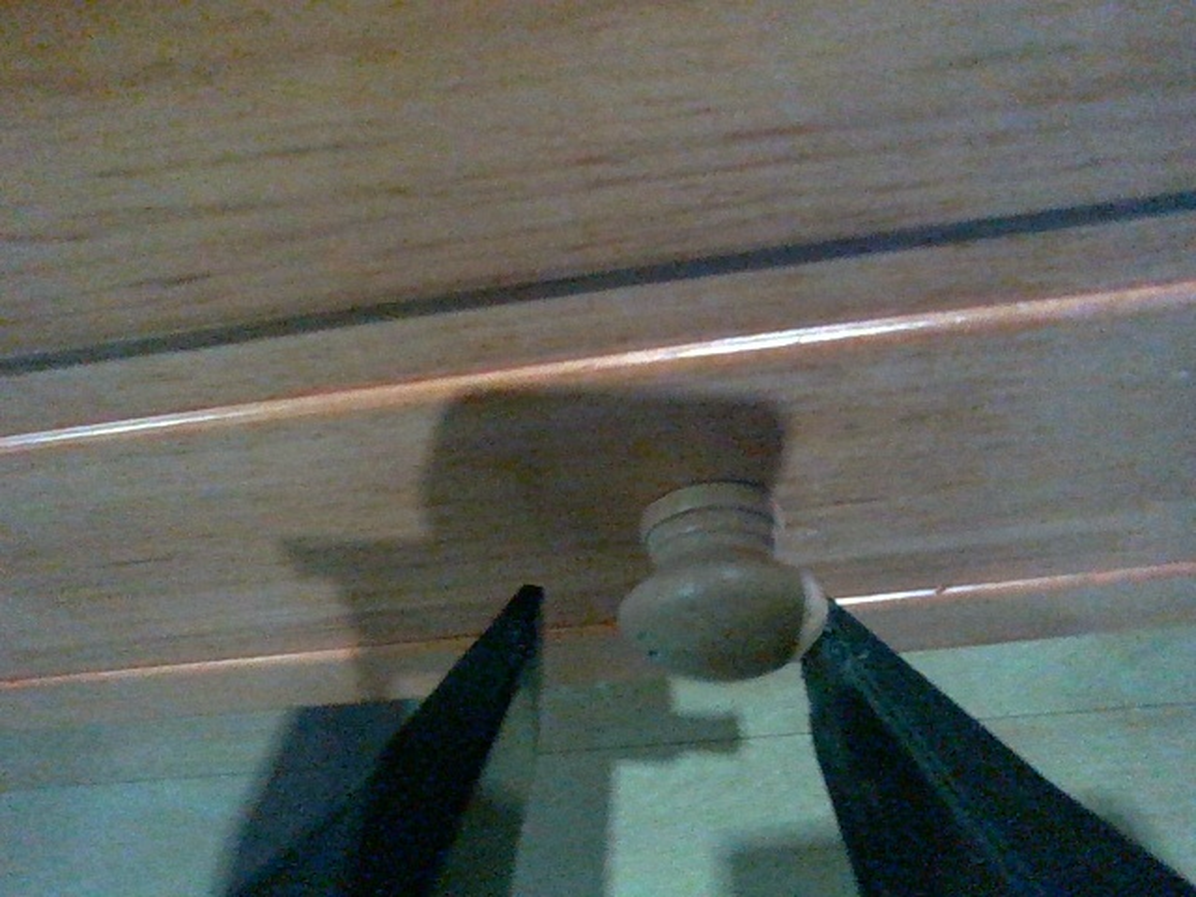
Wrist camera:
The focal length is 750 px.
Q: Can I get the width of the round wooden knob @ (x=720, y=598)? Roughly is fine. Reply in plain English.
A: The physical width of the round wooden knob @ (x=720, y=598) comes out to 0.02 m.
